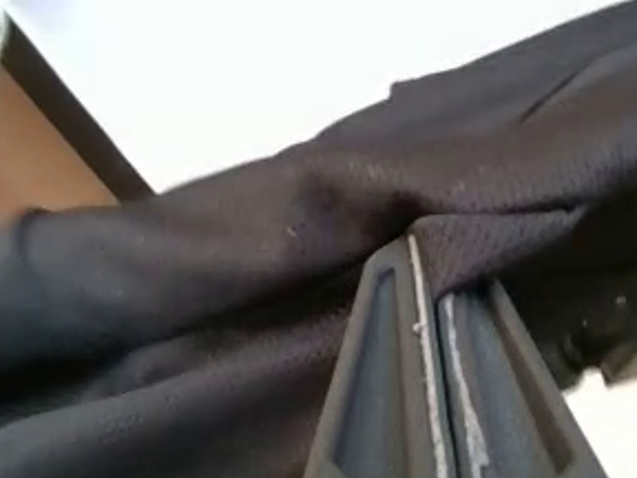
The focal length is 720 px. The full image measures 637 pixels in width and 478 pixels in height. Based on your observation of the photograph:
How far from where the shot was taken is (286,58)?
52.54 inches

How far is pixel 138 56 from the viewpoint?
1414mm

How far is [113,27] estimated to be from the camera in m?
1.394

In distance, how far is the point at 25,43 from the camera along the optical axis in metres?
1.451

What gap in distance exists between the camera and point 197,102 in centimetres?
143.1

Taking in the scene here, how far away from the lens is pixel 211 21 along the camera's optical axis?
133.6 centimetres

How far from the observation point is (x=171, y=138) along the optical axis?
1.490 metres

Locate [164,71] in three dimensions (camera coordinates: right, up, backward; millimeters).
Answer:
(-286, 313, -1415)

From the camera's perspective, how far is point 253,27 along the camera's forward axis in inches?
51.90

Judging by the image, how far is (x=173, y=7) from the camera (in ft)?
4.397

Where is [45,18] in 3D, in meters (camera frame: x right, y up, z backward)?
(-0.509, 0.411, -1.425)

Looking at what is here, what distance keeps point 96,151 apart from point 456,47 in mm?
766

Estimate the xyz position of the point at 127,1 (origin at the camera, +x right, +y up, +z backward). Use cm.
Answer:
(-34.0, 42.6, -136.0)
